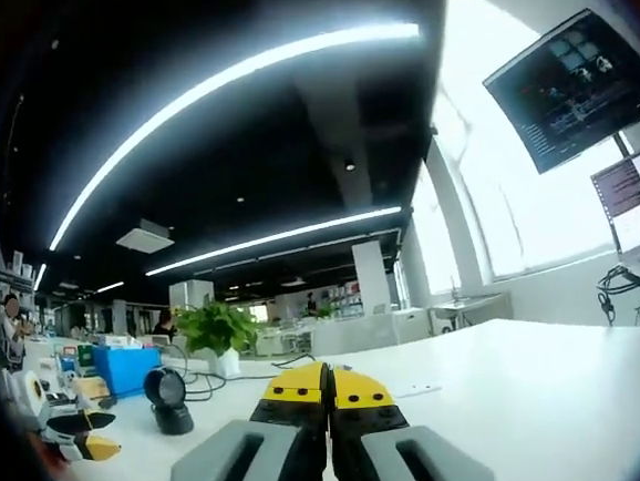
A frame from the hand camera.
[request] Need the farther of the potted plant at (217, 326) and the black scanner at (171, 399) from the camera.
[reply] the potted plant
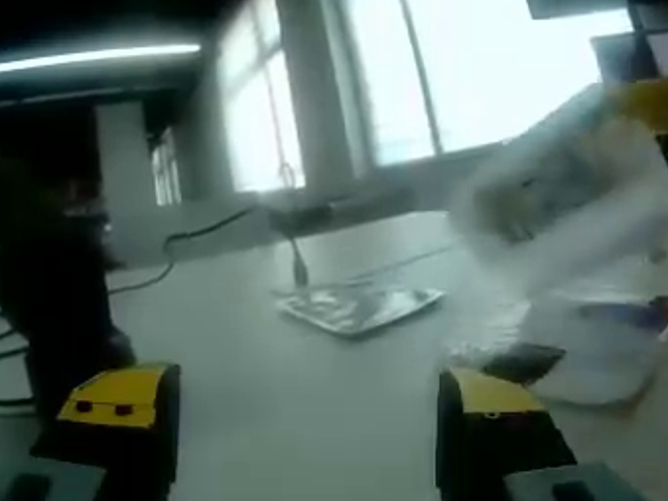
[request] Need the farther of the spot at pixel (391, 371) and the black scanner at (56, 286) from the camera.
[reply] the spot at pixel (391, 371)
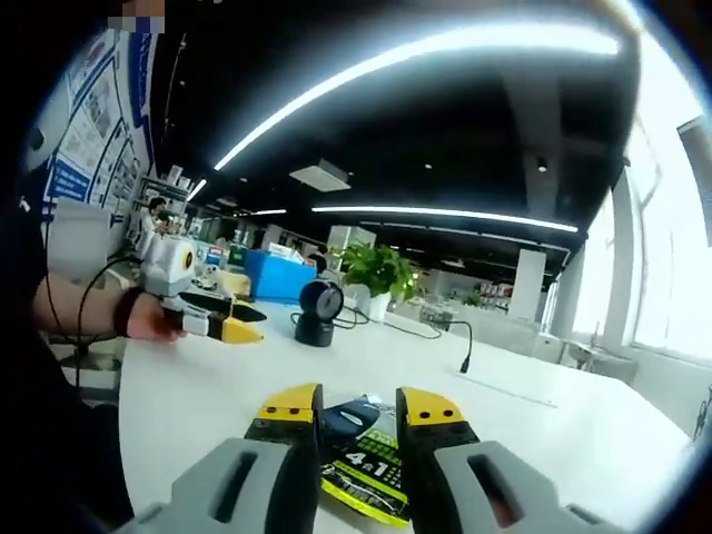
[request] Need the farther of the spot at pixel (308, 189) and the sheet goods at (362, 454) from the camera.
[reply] the spot at pixel (308, 189)
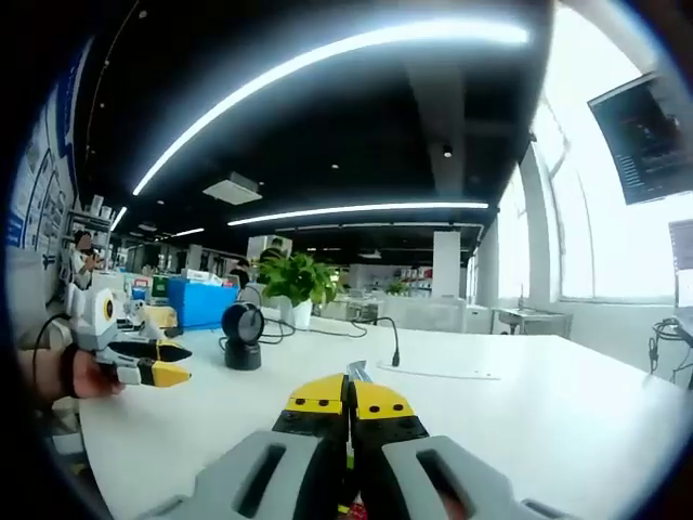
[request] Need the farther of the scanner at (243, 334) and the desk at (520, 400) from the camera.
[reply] the scanner
